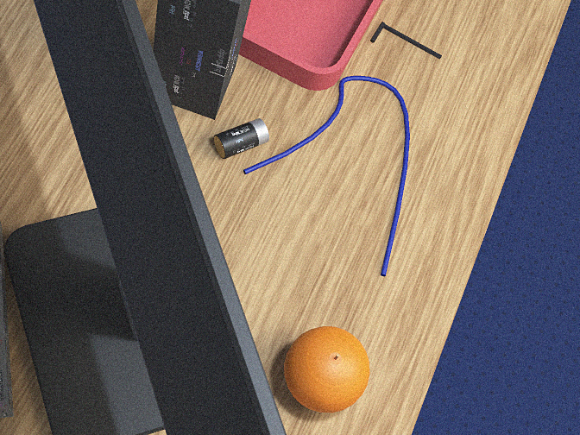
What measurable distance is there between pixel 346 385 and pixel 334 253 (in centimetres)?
16.3

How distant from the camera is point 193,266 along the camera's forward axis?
485mm

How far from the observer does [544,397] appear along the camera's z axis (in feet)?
5.842

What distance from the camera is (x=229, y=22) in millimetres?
852

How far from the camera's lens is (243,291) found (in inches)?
36.86

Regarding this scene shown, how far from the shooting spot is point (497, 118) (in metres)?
1.068

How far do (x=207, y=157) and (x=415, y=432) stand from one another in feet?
2.944

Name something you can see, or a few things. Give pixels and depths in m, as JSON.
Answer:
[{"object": "battery", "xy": [241, 138], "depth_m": 0.974}, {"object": "hex key", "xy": [403, 37], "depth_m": 1.085}]

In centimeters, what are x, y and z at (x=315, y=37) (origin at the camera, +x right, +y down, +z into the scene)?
(2.8, -19.5, 106.5)

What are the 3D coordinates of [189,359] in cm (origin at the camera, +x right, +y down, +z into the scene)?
(-5.8, 8.2, 56.7)

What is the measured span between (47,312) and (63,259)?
52mm

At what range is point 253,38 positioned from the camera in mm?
1014

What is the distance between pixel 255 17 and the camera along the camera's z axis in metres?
1.062

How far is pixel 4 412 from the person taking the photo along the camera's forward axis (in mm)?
832

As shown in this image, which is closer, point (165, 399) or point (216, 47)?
point (165, 399)

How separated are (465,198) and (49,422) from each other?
1.542 ft

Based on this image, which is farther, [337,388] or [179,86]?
[179,86]
